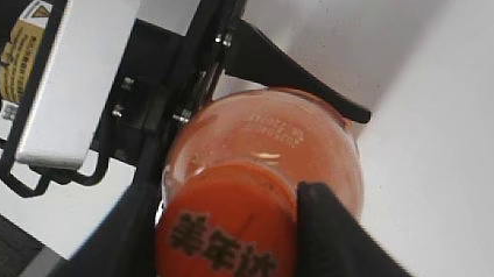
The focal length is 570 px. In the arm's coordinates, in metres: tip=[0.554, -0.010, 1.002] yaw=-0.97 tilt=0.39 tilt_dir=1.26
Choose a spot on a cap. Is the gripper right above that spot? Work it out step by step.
Cap: at (227, 227)
Where the gripper would land: (228, 227)
Gap right in the picture ~ 0.002 m
Gap up in the picture ~ 0.003 m
Picture right, in the arm's axes = (cos(yaw), sin(yaw)) = (cos(-0.97), sin(-0.97)) = (0.565, -0.825)
Picture up, in the arm's axes = (-sin(yaw), cos(yaw)) = (0.825, 0.565)
Move = gap right * picture right + gap up * picture up = 0.002 * (0.565, -0.825) + 0.003 * (0.825, 0.565) = (0.004, 0.000) m
Goal = tip + move = (0.554, -0.010) + (0.004, 0.000) = (0.558, -0.010) m
Length of the move = sqrt(0.004**2 + 0.000**2) = 0.004 m
Lined up (within 0.02 m)? 0.004 < 0.02, so yes
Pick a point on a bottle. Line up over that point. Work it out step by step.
Bottle: at (238, 161)
Where the gripper would land: (228, 227)
Gap right in the picture ~ 0.000 m
Gap up in the picture ~ 0.013 m
Picture right, in the arm's axes = (cos(yaw), sin(yaw)) = (cos(-0.97), sin(-0.97)) = (0.565, -0.825)
Picture up, in the arm's axes = (-sin(yaw), cos(yaw)) = (0.825, 0.565)
Move = gap right * picture right + gap up * picture up = 0.000 * (0.565, -0.825) + 0.013 * (0.825, 0.565) = (0.011, 0.007) m
Goal = tip + move = (0.554, -0.010) + (0.011, 0.007) = (0.565, -0.003) m
Length of the move = sqrt(0.011**2 + 0.007**2) = 0.013 m
Lined up before moving (within 0.02 m)? 0.013 < 0.02, so yes
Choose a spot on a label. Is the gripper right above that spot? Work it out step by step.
Label: at (20, 50)
Where the gripper would land: (228, 227)
Gap right in the picture ~ -0.119 m
Gap up in the picture ~ 0.035 m
Picture right, in the arm's axes = (cos(yaw), sin(yaw)) = (cos(-0.97), sin(-0.97)) = (0.565, -0.825)
Picture up, in the arm's axes = (-sin(yaw), cos(yaw)) = (0.825, 0.565)
Move = gap right * picture right + gap up * picture up = -0.119 * (0.565, -0.825) + 0.035 * (0.825, 0.565) = (-0.038, 0.118) m
Goal = tip + move = (0.554, -0.010) + (-0.038, 0.118) = (0.516, 0.108) m
Length of the move = sqrt((-0.038)**2 + 0.118**2) = 0.124 m
Lined up (within 0.02 m)? 0.124 >= 0.02, so no
